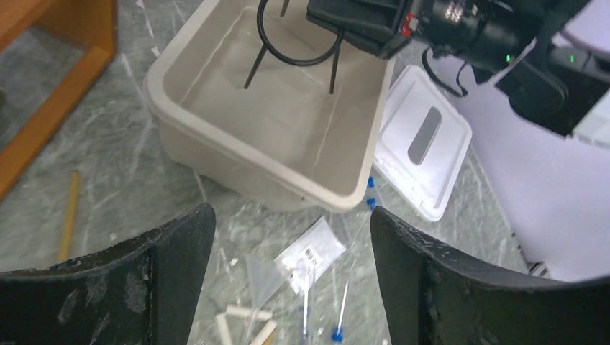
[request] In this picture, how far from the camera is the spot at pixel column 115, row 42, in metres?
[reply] around 0.337 metres
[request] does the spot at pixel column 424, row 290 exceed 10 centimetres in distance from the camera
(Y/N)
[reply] N
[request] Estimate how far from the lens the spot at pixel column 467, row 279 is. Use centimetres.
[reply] around 6.5 centimetres
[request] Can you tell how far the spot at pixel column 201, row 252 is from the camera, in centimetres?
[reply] around 13.0 centimetres
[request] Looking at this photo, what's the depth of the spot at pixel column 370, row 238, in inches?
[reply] around 18.6 inches
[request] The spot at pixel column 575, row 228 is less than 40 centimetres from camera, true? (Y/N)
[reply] N
